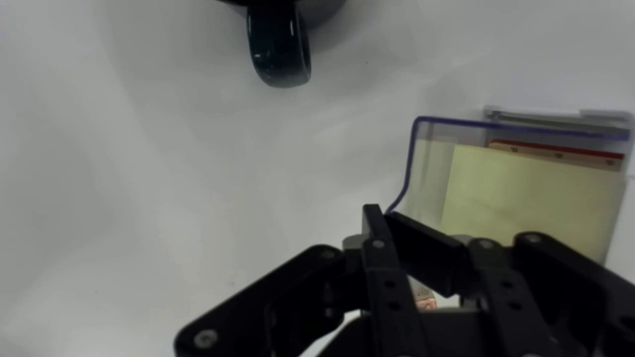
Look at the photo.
<question>Depth estimate for the surface at (x=144, y=232), please. Measure in inches. Reply in plain English.</question>
<answer>The distance from the camera to the surface at (x=144, y=232) is 11.3 in.</answer>
<question>Depth estimate for the surface at (x=444, y=70), please. Measure in inches. Reply in plain English.</question>
<answer>The distance from the camera to the surface at (x=444, y=70) is 9.7 in.</answer>
<question>Depth estimate for the surface at (x=15, y=185), please. Measure in inches. Reply in plain English.</question>
<answer>The distance from the camera to the surface at (x=15, y=185) is 11.1 in.</answer>
<question>Depth estimate for the surface at (x=110, y=328), please. Measure in inches. Reply in plain English.</question>
<answer>The distance from the camera to the surface at (x=110, y=328) is 12.2 in.</answer>
<question>Depth estimate for the surface at (x=514, y=122), please. Measure in inches. Reply in plain English.</question>
<answer>The distance from the camera to the surface at (x=514, y=122) is 9.9 in.</answer>
<question>Depth estimate for the surface at (x=221, y=187), please. Measure in inches. Reply in plain English.</question>
<answer>The distance from the camera to the surface at (x=221, y=187) is 10.8 in.</answer>
<question>What is the direct line distance between the surface at (x=180, y=253) and the surface at (x=110, y=328)? Measure in inches. Reply in plain English.</question>
<answer>The 3D distance between the surface at (x=180, y=253) and the surface at (x=110, y=328) comes to 3.9 in.</answer>
<question>What is the depth value of the surface at (x=180, y=253)? Measure in inches. Reply in plain English.</question>
<answer>Relative to the camera, the surface at (x=180, y=253) sits at a depth of 11.4 in.</answer>
